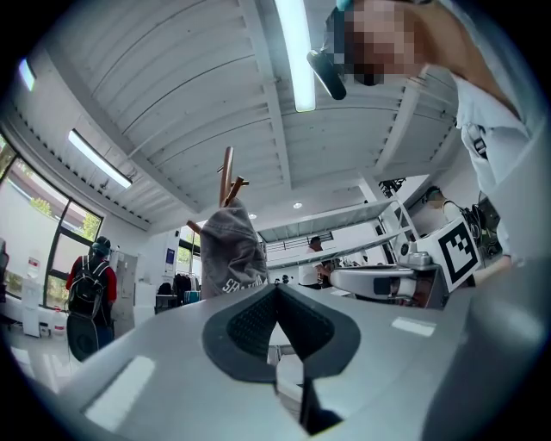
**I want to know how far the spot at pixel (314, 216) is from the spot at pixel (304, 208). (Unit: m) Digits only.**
2.66

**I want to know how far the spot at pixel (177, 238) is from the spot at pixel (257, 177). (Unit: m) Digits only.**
3.75

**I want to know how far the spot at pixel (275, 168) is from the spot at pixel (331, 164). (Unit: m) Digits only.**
1.01

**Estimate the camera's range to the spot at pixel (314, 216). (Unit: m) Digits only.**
1.52

